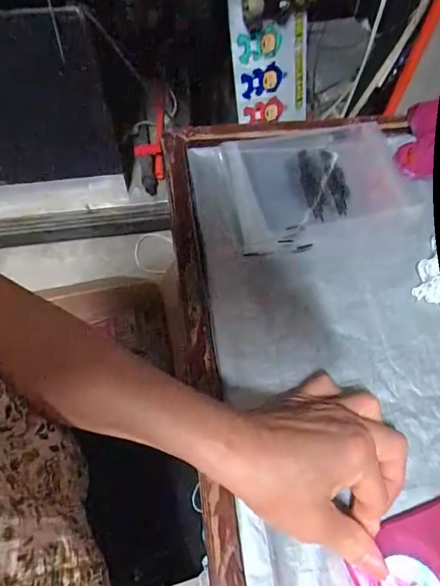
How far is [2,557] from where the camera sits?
0.604 feet

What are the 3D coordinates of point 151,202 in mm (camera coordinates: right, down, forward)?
(-198, -262, 1219)

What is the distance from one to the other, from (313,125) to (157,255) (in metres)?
0.830

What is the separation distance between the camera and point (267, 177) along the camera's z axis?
445mm

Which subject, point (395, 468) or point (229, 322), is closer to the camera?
point (395, 468)

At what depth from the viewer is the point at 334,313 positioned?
0.378 metres

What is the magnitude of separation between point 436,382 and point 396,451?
8.9cm

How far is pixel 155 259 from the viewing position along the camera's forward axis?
125.6cm

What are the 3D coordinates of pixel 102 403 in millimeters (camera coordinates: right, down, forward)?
(-71, 67, 254)

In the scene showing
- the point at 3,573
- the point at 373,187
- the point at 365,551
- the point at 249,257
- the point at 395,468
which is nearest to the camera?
the point at 3,573

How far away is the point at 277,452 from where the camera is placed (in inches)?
9.63

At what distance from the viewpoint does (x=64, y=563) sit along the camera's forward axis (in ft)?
0.741

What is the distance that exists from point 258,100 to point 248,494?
1049mm

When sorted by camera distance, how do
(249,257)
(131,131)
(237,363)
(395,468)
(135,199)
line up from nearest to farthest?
(395,468) → (237,363) → (249,257) → (135,199) → (131,131)

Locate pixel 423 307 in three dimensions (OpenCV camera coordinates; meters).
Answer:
(0.184, 0.013, 0.381)

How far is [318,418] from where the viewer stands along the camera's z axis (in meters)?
0.270

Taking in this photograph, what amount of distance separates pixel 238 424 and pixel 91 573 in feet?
0.399

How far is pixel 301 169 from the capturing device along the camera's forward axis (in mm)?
452

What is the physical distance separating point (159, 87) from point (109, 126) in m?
0.221

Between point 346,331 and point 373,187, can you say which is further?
point 373,187

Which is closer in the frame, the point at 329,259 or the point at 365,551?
the point at 365,551

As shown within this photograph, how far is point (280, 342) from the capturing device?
358mm

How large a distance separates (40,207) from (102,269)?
0.784 ft
